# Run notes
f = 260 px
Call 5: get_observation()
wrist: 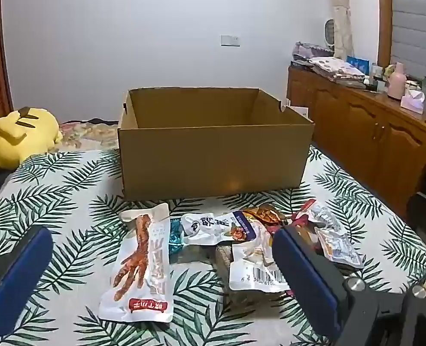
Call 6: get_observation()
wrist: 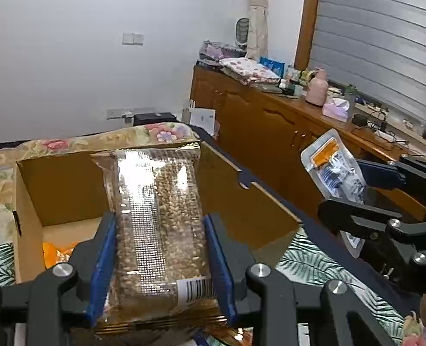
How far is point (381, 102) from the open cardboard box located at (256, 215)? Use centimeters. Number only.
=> 162.8
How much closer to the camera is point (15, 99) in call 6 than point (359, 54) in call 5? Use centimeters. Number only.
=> 41.0
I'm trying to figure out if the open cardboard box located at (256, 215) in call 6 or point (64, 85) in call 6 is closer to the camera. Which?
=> open cardboard box located at (256, 215) in call 6
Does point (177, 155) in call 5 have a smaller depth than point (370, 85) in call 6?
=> yes
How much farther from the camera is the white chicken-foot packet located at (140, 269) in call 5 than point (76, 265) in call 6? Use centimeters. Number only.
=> 18.9
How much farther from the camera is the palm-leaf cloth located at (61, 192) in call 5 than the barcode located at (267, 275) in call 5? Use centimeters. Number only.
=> 13.8
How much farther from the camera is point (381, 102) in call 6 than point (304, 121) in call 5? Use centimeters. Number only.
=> 103.7
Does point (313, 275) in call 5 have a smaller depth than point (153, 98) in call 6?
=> yes
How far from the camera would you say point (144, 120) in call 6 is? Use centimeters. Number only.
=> 203.4
